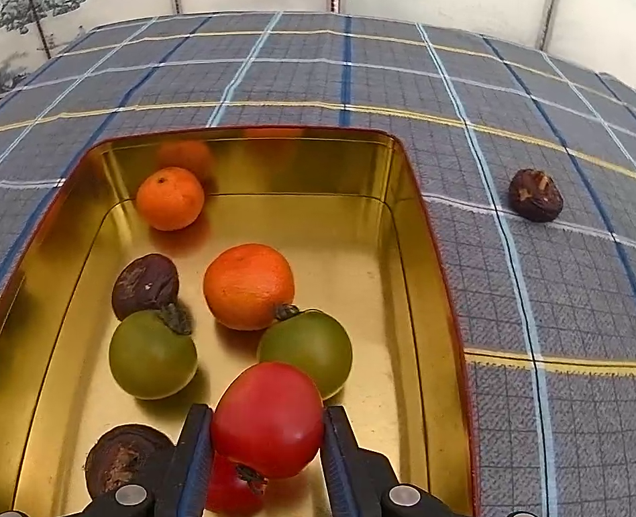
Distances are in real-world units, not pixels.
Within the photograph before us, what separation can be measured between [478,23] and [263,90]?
0.731 metres

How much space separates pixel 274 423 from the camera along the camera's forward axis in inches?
3.76

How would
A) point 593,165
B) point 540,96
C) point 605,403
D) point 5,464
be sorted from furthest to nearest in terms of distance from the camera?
point 540,96 → point 593,165 → point 605,403 → point 5,464

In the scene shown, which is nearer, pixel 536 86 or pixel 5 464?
pixel 5 464

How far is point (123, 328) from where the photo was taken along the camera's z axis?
0.147m

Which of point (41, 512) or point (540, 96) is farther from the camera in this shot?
point (540, 96)

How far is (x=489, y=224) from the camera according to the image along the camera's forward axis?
24.7 centimetres

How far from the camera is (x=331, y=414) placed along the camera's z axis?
4.10 inches

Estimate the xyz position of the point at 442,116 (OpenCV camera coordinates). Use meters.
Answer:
(0.110, -0.125, 0.335)

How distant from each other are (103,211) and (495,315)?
0.748ft

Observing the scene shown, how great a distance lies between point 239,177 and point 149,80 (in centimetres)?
23.6

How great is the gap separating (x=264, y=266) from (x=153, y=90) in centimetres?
28.8

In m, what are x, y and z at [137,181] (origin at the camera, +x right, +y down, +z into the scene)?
(-0.106, -0.048, 0.227)

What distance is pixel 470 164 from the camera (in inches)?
11.35

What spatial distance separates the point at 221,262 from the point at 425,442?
0.114m

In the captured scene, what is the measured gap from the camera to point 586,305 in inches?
8.17

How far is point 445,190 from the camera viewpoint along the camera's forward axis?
0.264m

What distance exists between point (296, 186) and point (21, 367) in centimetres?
17.7

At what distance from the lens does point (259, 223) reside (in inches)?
9.15

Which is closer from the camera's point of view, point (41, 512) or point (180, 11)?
point (41, 512)

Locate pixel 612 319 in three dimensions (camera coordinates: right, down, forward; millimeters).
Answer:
(181, 30, 202)

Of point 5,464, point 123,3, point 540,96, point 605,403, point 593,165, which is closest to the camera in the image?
point 5,464

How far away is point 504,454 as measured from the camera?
15.2 cm
